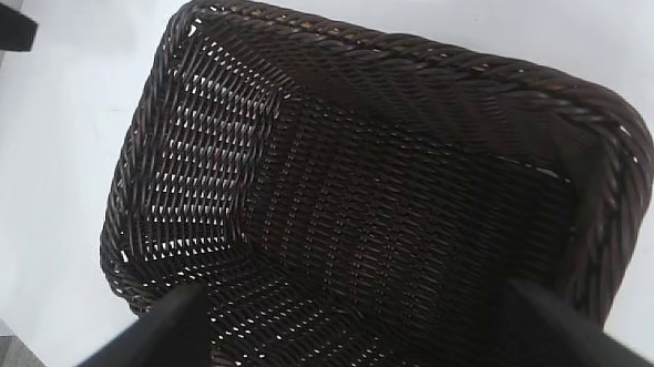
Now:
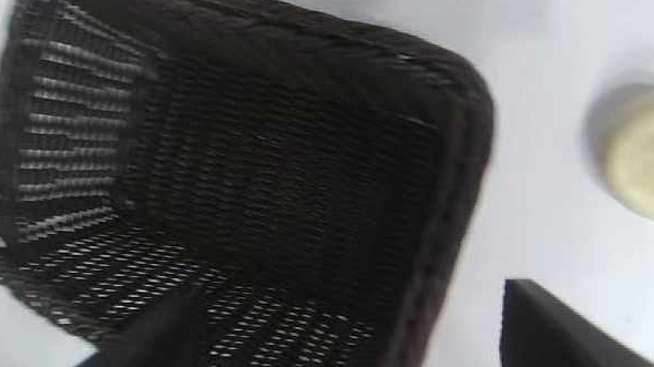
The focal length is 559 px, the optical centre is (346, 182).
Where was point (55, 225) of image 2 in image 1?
[177, 248]
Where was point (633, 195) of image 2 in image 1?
out of view
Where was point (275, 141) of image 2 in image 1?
[391, 184]
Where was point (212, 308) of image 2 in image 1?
[317, 349]
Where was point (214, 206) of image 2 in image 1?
[324, 246]
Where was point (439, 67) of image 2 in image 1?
[588, 101]
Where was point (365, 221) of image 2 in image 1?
[483, 275]
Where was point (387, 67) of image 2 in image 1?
[526, 101]
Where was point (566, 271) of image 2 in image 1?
out of view
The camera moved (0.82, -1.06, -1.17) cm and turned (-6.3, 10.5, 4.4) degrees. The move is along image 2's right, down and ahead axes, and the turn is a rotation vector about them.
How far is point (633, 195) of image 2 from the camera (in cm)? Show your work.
Match in image 1: out of view, so can't triangulate
Estimated depth ≈ 27.5 cm
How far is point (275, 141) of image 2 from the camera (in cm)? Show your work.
Match in image 1: (391, 184)
Lens distortion: small
Corrected for the turn = (391, 184) rotated by (6.3, -10.5, -4.4) degrees = (286, 123)
Shift in y = 123 - 141 = -18 px
Pixels from centre = 123 - 182 = -59 px
Depth = (focal length · move down - pixels from centre · move ahead) / shift = (559 · (-1.06) - (-59) · (-1.17)) / (-18) = (-592.54 - 69.03) / (-18) = -661.57 / (-18) = 36.8 cm
